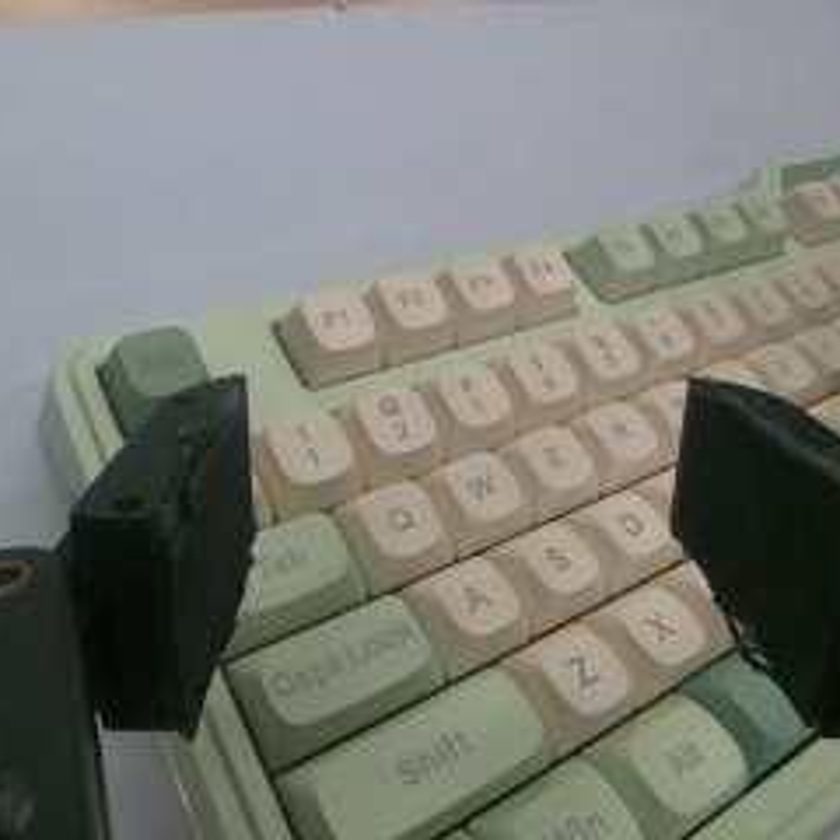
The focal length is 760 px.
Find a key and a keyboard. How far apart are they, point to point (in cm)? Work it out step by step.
Key: at (341, 673), depth ≈ 11.8 cm
Keyboard: at (484, 680), depth ≈ 12.4 cm
Offset across the image ≈ 2.3 cm
Depth offset = 12.4 − 11.8 = 0.6 cm
Straight-line distance = √(offset across the image² + depth offset²) = √(2.3² + 0.6²) = 2.4 cm
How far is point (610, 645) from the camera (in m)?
0.134
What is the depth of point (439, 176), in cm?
27.7
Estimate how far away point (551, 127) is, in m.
0.318
